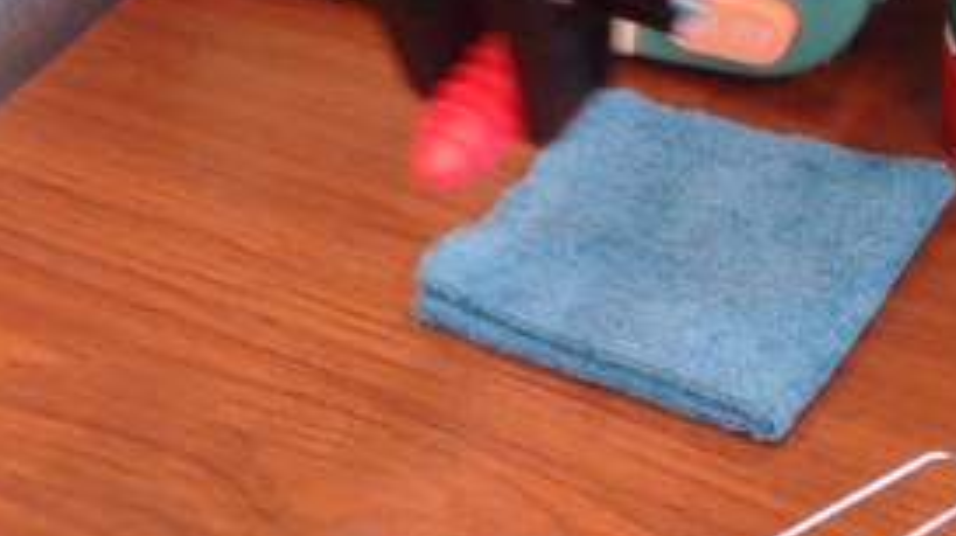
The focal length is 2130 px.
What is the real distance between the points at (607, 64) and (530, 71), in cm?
2.7
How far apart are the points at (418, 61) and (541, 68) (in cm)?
3.8
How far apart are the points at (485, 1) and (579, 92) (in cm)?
3.6
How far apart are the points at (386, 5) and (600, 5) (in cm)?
5.4
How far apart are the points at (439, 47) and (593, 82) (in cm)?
3.6
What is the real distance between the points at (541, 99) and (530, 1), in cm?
2.8
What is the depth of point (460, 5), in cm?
47.8
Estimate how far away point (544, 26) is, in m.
0.437
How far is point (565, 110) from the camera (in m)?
0.459
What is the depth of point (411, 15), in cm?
46.4
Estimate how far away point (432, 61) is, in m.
0.478
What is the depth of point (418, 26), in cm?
46.8
